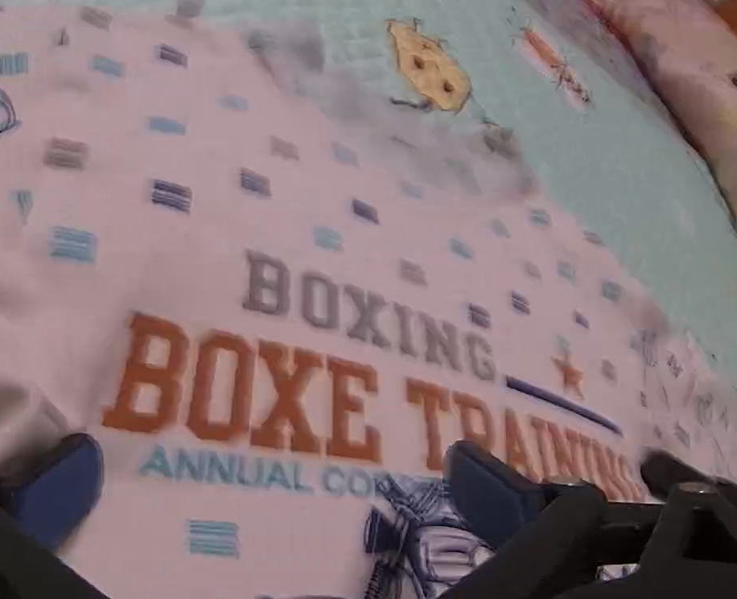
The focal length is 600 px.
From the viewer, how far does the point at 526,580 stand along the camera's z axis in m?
0.071

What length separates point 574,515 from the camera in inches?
3.51

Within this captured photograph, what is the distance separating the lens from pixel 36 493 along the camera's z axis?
3.93 inches

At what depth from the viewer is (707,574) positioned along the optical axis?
0.209ft
